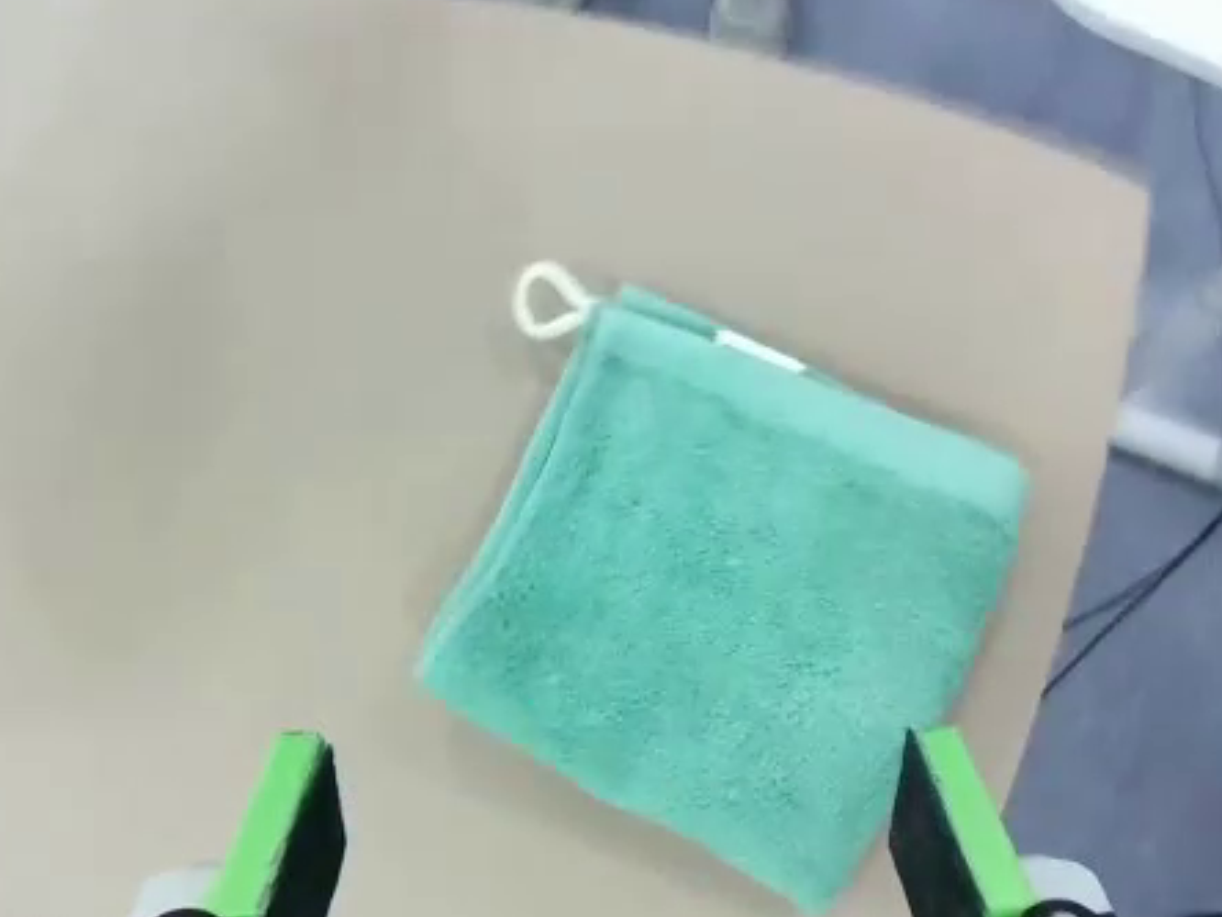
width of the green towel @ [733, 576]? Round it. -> 18 cm
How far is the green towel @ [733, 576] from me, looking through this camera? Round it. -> 35 cm
